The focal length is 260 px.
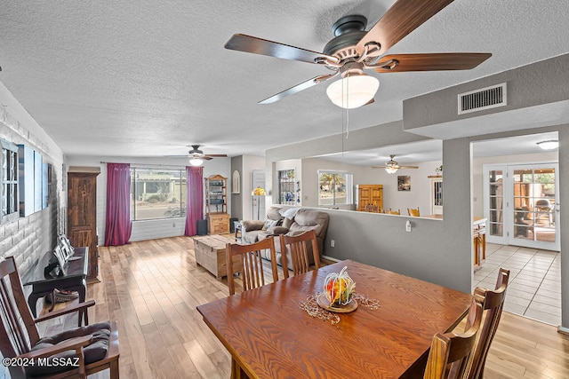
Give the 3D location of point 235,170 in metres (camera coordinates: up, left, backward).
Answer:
(0.60, 1.58, -8.48)

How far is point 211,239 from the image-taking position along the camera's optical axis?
16.4 feet

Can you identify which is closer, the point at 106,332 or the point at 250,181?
the point at 106,332

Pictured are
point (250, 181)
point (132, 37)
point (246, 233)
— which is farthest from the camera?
point (250, 181)

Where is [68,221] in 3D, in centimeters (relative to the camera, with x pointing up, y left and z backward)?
(-50, 335, -411)

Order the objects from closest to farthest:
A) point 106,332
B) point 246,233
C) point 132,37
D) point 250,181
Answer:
point 132,37, point 106,332, point 246,233, point 250,181

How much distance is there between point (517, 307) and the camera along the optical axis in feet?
10.3

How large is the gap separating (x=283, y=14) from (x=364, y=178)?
814 centimetres

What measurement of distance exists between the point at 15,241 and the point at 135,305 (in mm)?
1577

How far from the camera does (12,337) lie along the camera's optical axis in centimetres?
141

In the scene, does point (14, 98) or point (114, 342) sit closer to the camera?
point (114, 342)

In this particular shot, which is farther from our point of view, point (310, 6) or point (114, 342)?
point (114, 342)

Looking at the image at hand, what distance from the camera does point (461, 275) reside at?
10.6 feet

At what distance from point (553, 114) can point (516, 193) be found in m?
5.05

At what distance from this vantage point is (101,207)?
693 centimetres

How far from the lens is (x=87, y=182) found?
4.19 metres

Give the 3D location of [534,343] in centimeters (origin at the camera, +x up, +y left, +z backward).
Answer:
(-142, -229, -243)

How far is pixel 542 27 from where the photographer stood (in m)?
1.51

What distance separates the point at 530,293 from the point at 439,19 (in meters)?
3.99

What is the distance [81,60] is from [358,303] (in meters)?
2.44

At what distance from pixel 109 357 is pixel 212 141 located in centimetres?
406

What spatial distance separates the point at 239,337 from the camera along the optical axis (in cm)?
129

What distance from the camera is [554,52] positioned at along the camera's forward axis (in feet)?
5.94
